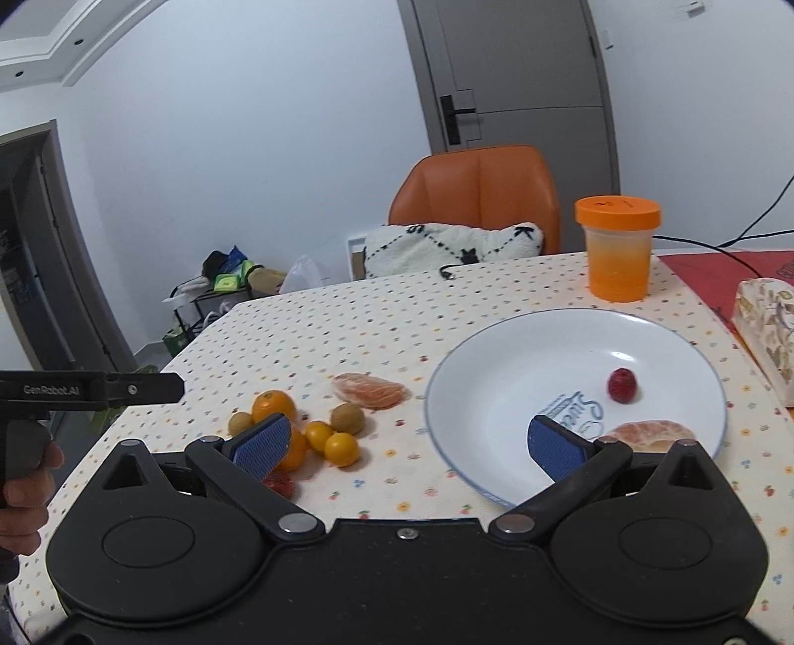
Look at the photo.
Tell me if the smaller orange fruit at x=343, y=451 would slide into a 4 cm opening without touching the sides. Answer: yes
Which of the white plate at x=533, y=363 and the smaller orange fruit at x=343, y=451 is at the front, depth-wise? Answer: The nearer one is the smaller orange fruit.
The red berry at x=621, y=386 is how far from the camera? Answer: Around 232 mm.
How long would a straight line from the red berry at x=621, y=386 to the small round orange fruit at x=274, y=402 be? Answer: Around 270 mm.
